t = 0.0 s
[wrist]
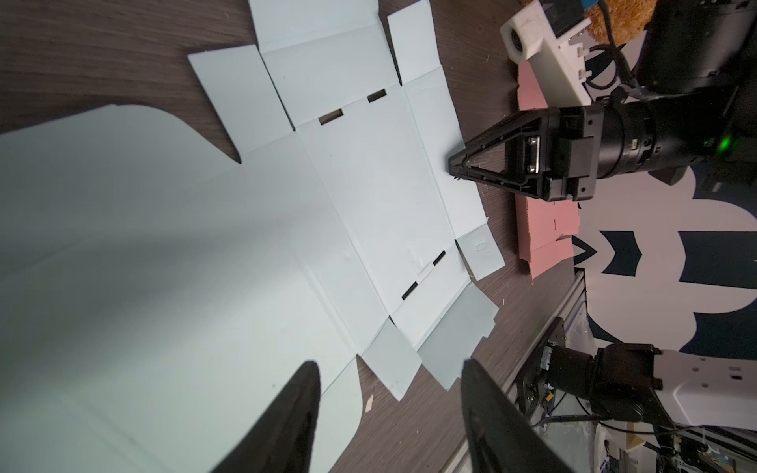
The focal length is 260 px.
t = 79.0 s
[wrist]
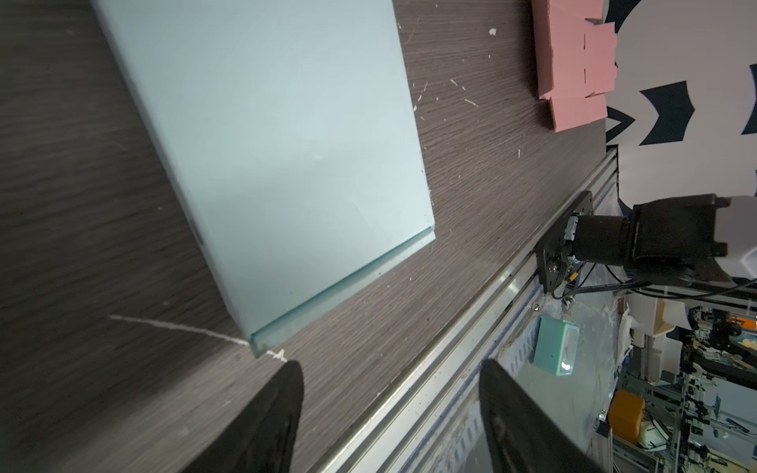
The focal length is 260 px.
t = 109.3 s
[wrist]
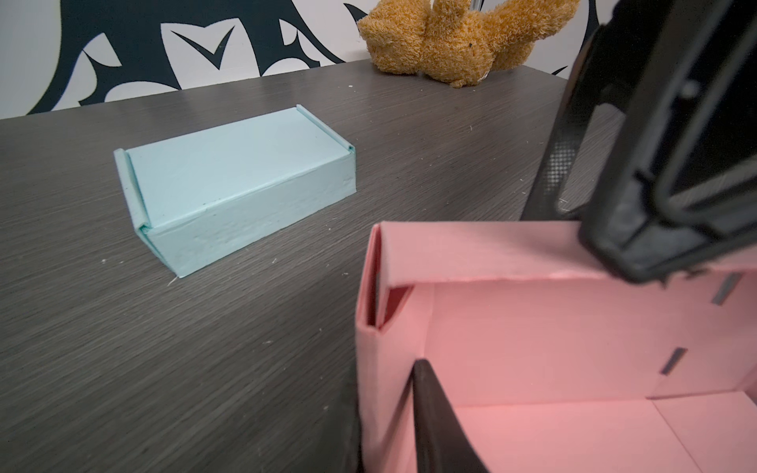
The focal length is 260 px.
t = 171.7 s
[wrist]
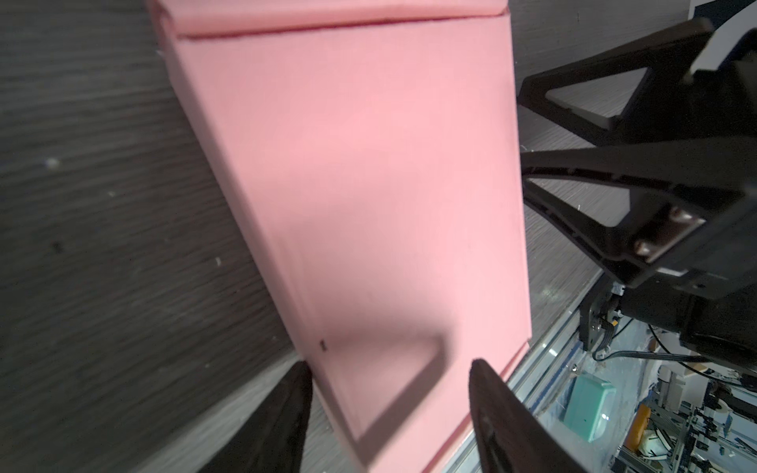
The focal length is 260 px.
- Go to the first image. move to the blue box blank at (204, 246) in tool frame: left: 92 mm / up: 19 mm / forward: 55 mm
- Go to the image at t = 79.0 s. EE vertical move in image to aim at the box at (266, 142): up
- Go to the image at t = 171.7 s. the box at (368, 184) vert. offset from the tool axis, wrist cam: up: 65 mm
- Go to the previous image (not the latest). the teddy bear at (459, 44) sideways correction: right: 112 mm
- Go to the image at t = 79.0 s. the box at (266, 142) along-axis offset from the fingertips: 34 mm
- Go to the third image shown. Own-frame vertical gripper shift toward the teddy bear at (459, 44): up
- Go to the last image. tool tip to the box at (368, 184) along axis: 8 mm
